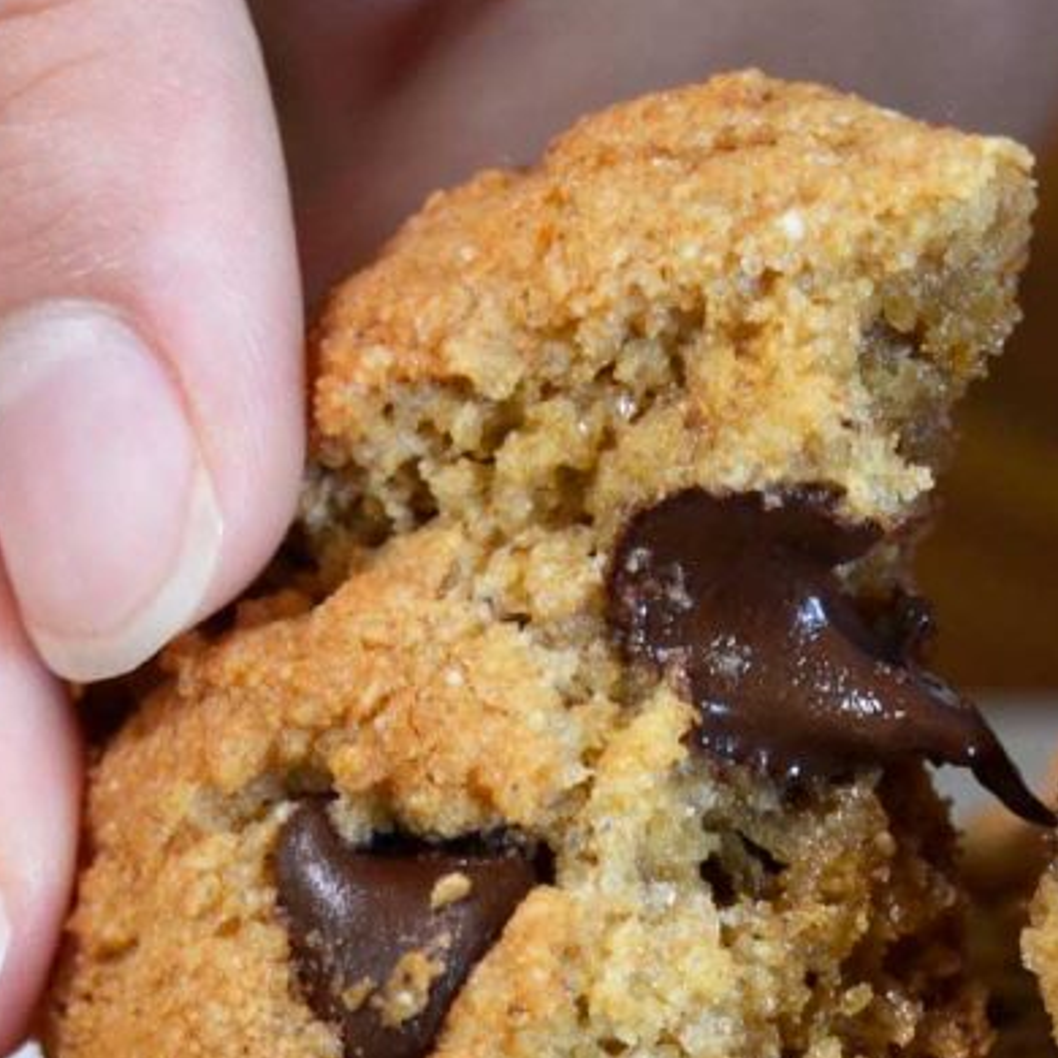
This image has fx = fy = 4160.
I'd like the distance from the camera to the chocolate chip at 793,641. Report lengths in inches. Approximately 5.5 in
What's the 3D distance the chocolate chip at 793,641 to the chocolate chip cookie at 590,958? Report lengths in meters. Approximately 0.013 m
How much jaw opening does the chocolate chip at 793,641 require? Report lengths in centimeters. Approximately 0.9 cm
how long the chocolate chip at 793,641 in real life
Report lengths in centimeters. Approximately 1.7 cm
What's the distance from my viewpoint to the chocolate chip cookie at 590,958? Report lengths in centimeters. Approximately 13.7 cm
